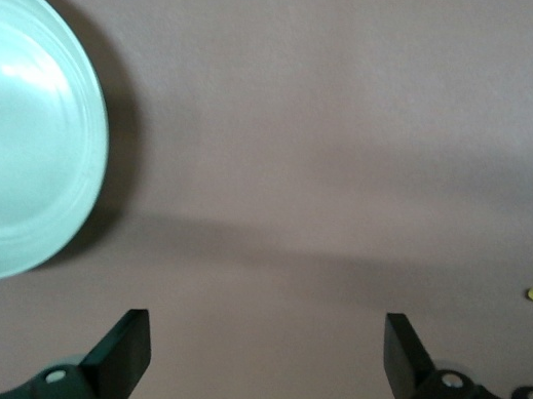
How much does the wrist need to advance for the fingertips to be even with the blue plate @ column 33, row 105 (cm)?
Estimated 10.3 centimetres.
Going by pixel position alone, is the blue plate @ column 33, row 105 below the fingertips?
No.
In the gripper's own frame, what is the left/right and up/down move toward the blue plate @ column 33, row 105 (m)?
Move 0.159 metres left and 0.104 metres up.
